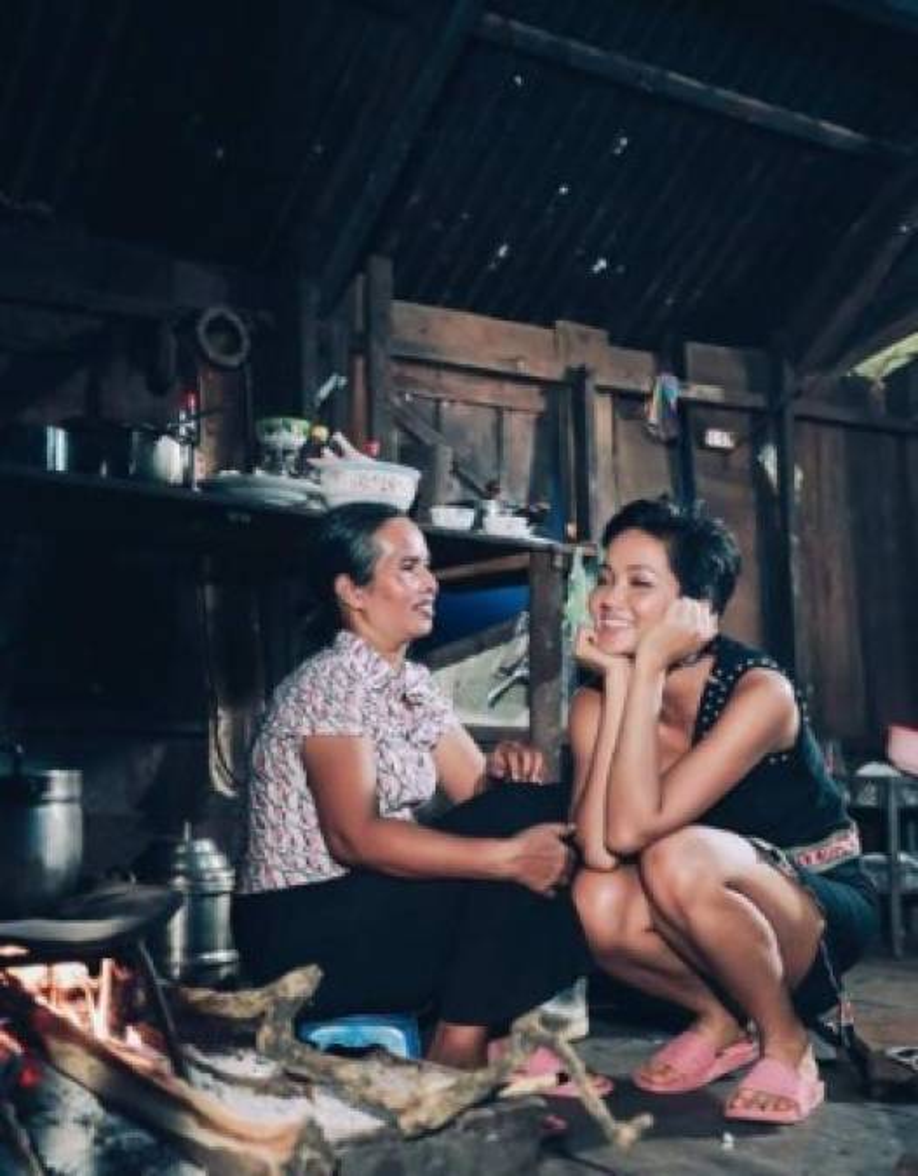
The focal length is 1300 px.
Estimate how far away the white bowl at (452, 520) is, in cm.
511.3
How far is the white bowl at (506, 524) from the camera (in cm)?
519.9
